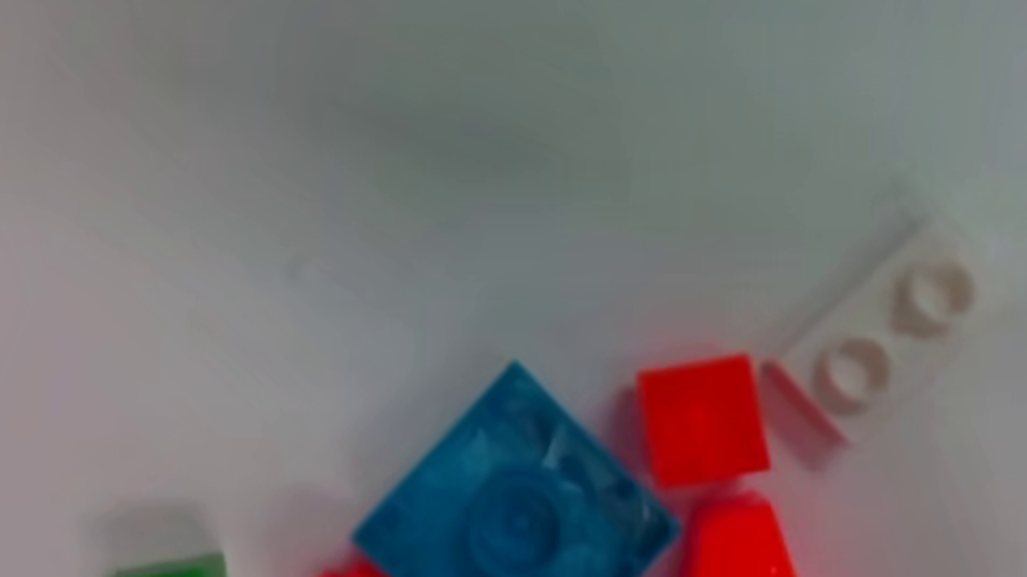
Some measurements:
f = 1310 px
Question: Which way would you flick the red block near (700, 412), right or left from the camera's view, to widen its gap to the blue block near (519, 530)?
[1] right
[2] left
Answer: [1]

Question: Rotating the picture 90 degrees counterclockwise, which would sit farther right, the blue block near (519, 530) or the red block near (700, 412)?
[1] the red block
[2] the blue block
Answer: [2]

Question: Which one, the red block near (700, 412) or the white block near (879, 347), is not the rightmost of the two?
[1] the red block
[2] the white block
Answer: [1]

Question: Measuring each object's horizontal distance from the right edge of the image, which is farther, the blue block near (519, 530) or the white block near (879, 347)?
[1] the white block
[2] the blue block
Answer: [2]

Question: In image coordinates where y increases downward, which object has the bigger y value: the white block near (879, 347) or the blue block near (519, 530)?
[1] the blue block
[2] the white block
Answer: [1]

